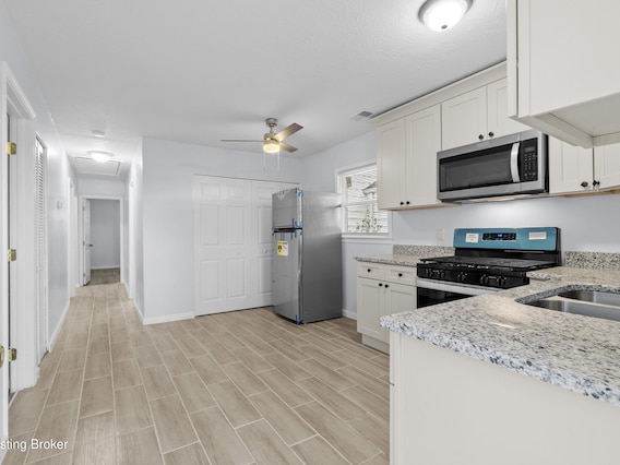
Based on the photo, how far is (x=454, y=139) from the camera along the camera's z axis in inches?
111

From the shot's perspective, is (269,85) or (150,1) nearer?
(150,1)

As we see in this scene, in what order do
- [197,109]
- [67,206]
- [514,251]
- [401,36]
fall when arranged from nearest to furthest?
[401,36] < [514,251] < [197,109] < [67,206]

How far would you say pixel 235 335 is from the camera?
3.67 m

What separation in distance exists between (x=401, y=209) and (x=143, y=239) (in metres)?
3.33

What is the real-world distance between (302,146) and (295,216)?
3.97ft

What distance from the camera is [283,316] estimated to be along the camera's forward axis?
14.6 ft

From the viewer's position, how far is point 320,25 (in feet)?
6.60

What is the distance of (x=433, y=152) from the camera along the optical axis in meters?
2.98

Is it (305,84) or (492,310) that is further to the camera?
(305,84)

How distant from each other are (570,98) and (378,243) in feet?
11.1

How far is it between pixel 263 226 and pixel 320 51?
10.5 ft

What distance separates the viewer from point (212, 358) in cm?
300

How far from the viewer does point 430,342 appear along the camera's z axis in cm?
81

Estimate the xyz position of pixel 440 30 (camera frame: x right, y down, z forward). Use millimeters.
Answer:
(817, -1276, 2001)

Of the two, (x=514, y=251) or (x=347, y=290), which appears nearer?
(x=514, y=251)

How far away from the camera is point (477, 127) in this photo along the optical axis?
105 inches

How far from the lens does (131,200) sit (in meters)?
5.60

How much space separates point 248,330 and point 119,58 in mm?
3077

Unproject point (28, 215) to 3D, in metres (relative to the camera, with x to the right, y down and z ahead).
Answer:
(-2.24, -0.13, 2.37)

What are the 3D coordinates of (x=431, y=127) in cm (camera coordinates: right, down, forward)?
(115, -100, 300)

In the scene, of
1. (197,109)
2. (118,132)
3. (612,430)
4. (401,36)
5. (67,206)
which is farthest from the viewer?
(67,206)

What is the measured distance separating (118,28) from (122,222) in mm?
6040
